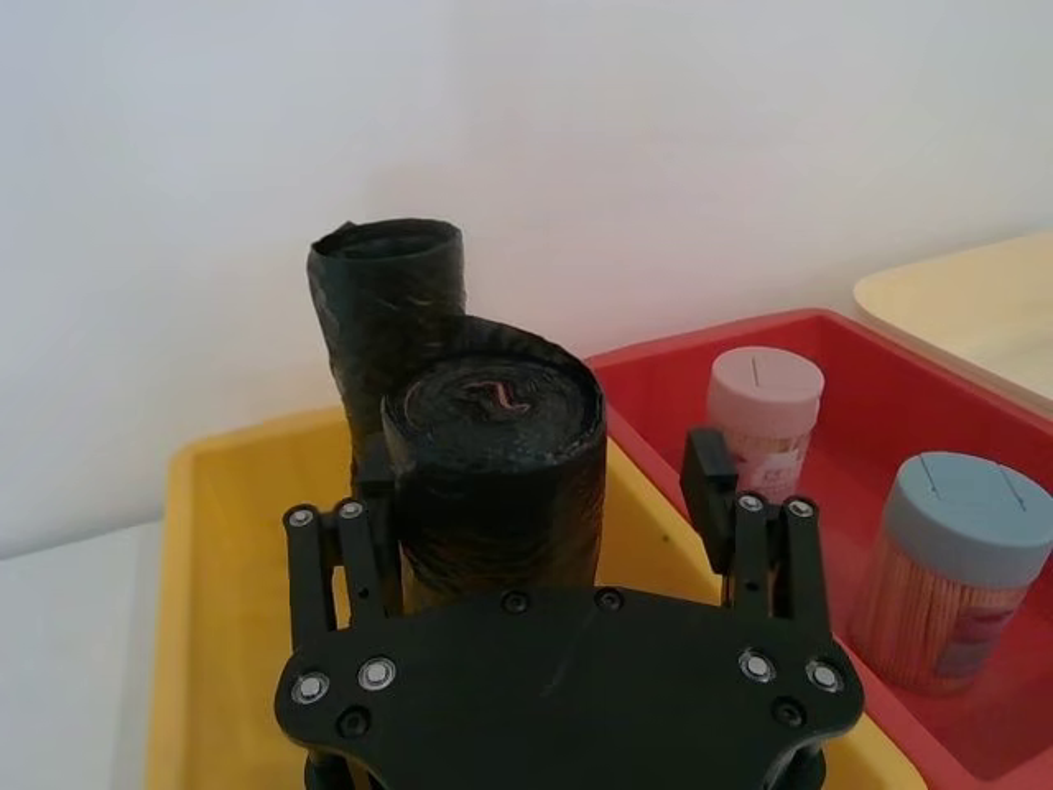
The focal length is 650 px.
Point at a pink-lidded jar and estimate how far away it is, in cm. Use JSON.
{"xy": [765, 390], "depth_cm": 30.9}
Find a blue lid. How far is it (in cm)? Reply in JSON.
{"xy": [971, 519], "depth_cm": 22.7}
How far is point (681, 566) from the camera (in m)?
0.244
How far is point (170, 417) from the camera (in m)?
0.325
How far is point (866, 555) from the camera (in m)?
0.334
